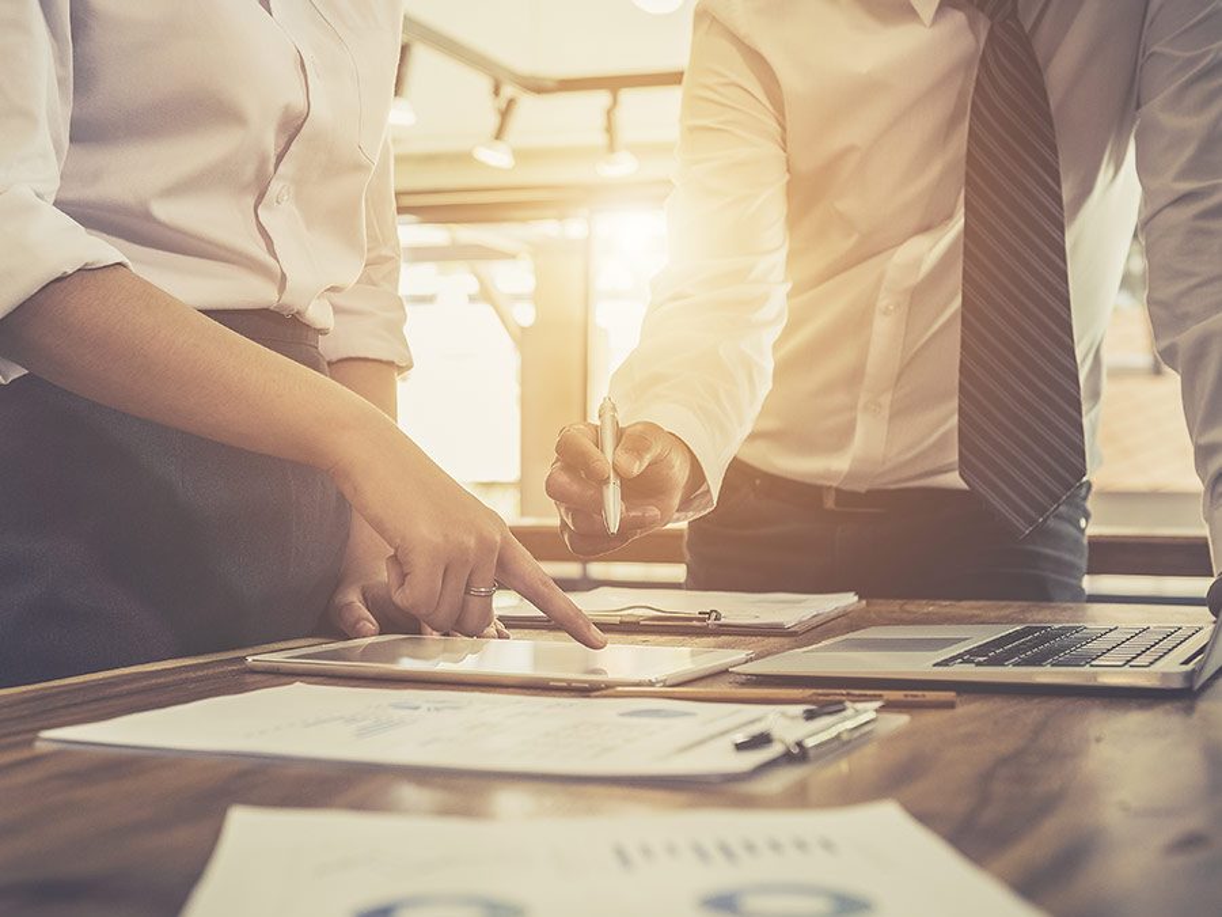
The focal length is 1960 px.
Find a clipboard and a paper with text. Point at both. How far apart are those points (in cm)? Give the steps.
Clipboard: pixel (689, 612), depth: about 120.0 cm
Paper with text: pixel (460, 731), depth: about 79.0 cm
Gap across the image: about 11.0 cm
Depth gap = 120.0 - 79.0 = 41.0 cm
Total distance = sqrt(gap across the image^2 + depth gap^2) = sqrt(11.0^2 + 41.0^2) = 42.4 cm
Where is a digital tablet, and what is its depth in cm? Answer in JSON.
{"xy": [503, 663], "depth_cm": 94.5}
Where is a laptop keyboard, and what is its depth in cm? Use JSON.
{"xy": [1073, 648], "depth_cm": 98.6}
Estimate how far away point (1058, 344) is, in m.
1.310
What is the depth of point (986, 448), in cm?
128.3
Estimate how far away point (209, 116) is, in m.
1.054
